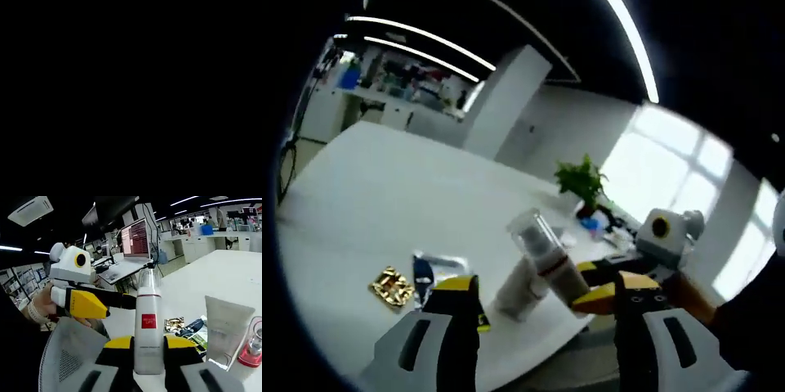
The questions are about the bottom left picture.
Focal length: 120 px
How wide is the white bottle seen at (149, 317) from the gripper's point of view? No need to be exact.

0.03 m

Along the viewing direction, how far away is the white bottle seen at (149, 317)? No need to be exact.

0.11 m

Which is farther from the spot the photo was taken from, the tube seen at (225, 328) or the monitor seen at (136, 237)?

The monitor

I want to know how far the monitor seen at (136, 237) is from the white bottle seen at (149, 317). No need to be exact.

0.63 m

